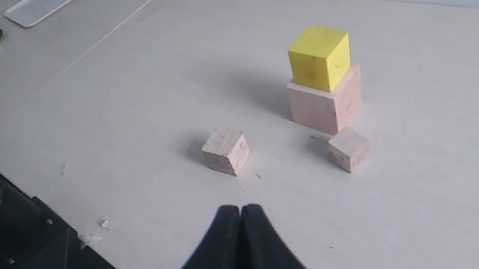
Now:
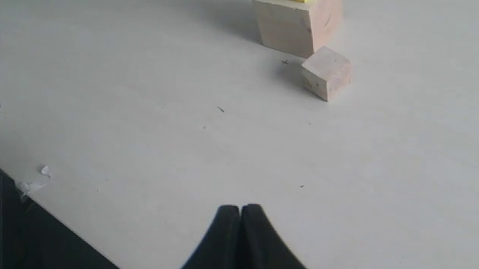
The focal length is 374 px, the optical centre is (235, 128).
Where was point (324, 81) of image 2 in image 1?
[348, 156]
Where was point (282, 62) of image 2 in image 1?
[310, 137]
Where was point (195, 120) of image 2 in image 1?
[235, 184]
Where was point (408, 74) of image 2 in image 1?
[419, 152]
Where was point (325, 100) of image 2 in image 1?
[349, 172]
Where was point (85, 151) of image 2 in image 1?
[139, 208]
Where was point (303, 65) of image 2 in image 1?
[329, 142]
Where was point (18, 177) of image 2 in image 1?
[81, 230]
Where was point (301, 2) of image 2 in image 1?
[328, 92]
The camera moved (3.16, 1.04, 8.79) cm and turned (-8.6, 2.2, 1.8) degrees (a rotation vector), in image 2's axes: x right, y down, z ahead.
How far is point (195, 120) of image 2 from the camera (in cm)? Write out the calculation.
Match in image 1: (235, 184)
Lens distortion: small
Corrected for the turn = (235, 184) rotated by (8.6, -2.2, -1.8) degrees = (222, 128)
Shift in x = 222 - 195 = 27 px
Pixels from centre = 222 - 235 = -13 px
Depth = (focal length * move right - pixels from centre * move ahead) / shift = (374 * 3.16 - (-13) * 8.79) / 27 = (1181.84 - (-114.27)) / 27 = 1296.11 / 27 = 48.0 cm
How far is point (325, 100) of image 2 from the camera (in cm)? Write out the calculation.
Match in image 1: (349, 172)
Lens distortion: small
Corrected for the turn = (349, 172) rotated by (8.6, -2.2, -1.8) degrees = (333, 112)
Shift in y = 112 - 100 = 12 px
Pixels from centre = 112 - 128 = -16 px
Depth = (focal length * move down - pixels from centre * move ahead) / shift = (374 * 1.04 - (-16) * 8.79) / 12 = (388.96 - (-140.64)) / 12 = 529.6 / 12 = 44.1 cm
